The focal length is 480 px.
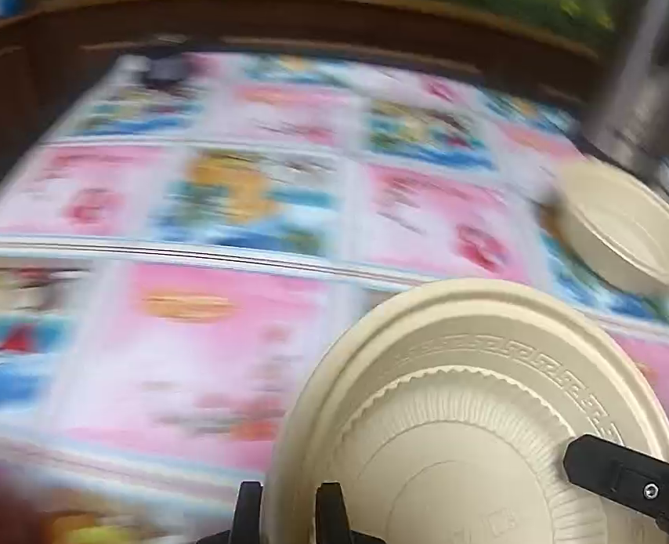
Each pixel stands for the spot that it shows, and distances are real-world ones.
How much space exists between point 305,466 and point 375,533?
0.149 ft

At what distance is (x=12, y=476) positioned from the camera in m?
0.181

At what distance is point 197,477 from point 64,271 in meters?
0.171

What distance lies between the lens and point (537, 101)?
1.969 feet

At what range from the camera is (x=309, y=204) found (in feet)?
1.152

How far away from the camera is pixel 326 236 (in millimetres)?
327

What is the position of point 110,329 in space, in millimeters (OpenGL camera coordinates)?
(-126, -29, -252)

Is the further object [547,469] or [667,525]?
[547,469]

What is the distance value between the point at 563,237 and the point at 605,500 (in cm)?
27.0

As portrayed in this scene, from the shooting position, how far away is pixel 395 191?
14.87 inches

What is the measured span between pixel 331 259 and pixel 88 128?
0.297 m

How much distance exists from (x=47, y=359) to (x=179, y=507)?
0.118m

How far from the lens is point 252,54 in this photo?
0.576 m

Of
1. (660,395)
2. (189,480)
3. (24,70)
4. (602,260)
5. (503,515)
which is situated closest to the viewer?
(503,515)

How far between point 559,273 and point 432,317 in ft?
0.795

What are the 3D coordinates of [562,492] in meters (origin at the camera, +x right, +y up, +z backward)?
(0.086, -0.076, -0.150)

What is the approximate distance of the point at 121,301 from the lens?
267mm

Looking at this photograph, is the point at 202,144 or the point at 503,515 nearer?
the point at 503,515

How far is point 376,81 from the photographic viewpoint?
54.4 centimetres

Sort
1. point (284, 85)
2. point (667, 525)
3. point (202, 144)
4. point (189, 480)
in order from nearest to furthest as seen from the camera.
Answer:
point (667, 525), point (189, 480), point (202, 144), point (284, 85)

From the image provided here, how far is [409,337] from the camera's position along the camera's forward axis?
0.454 feet

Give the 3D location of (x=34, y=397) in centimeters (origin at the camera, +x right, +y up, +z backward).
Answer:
(-15.9, -6.0, -21.4)

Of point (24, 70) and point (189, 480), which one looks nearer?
point (189, 480)
